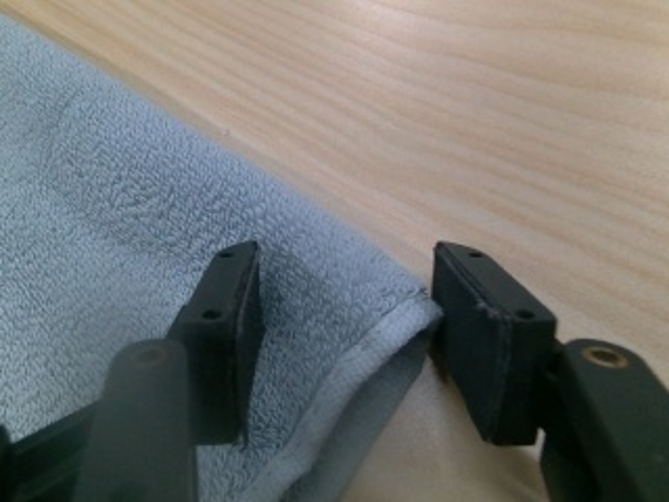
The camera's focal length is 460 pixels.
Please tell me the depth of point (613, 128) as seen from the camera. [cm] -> 13.2 cm
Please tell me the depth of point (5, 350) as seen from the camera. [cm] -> 11.2 cm
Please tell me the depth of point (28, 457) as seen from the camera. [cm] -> 5.5 cm
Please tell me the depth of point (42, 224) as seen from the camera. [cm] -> 13.1 cm
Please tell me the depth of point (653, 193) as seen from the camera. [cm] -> 12.2 cm
